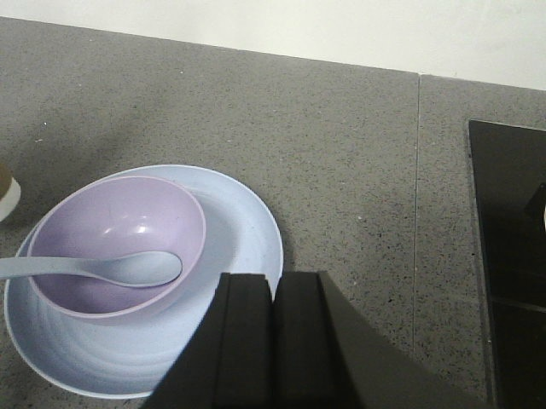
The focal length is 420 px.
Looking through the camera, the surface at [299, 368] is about 0.079 meters away.
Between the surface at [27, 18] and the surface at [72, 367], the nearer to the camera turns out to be the surface at [72, 367].
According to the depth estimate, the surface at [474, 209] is 0.437 meters from the camera.
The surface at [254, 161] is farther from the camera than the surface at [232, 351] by 0.402 meters.
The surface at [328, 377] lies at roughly 0.077 meters from the camera.
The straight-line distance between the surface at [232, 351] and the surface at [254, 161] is 0.407 meters.
